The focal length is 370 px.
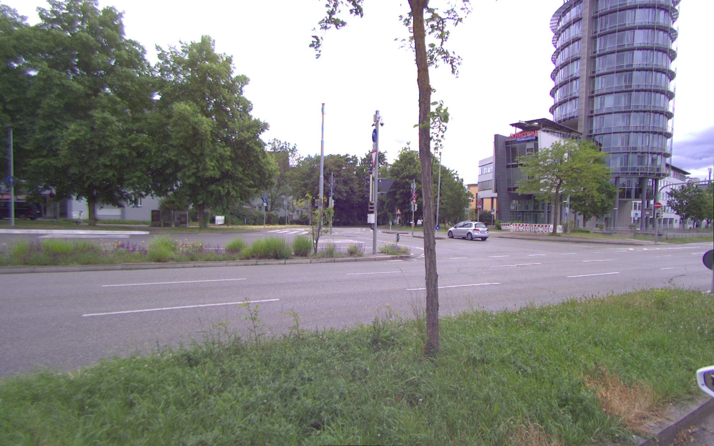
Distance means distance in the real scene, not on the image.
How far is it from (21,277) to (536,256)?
19.5 m

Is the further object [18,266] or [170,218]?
[170,218]

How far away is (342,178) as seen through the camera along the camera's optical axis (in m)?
65.0

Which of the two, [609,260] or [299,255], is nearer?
[299,255]

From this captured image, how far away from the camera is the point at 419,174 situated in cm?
322

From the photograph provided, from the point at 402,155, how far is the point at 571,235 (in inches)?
1034

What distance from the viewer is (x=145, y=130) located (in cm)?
2603

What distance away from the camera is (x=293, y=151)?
67.1 metres

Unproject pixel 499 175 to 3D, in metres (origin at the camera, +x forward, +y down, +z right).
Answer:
(59.12, -7.76, 22.65)

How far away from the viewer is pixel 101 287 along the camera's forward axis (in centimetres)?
819

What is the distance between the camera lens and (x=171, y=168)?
2715 centimetres

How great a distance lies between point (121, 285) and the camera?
8.47m

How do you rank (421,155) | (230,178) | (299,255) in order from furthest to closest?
1. (230,178)
2. (299,255)
3. (421,155)

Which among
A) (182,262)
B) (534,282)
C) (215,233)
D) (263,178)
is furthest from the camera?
(263,178)

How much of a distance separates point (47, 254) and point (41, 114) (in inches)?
731

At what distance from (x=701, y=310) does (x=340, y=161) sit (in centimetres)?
5872

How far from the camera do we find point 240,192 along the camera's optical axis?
31.0 m

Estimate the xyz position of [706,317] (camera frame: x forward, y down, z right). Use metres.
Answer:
(5.55, 1.34, 5.25)

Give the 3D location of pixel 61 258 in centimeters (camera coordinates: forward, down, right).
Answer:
(1056, 92, -859)

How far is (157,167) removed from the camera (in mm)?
28238

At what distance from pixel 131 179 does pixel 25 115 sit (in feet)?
24.3

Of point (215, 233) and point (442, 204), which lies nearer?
point (215, 233)

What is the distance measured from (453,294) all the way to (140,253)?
9.55 metres
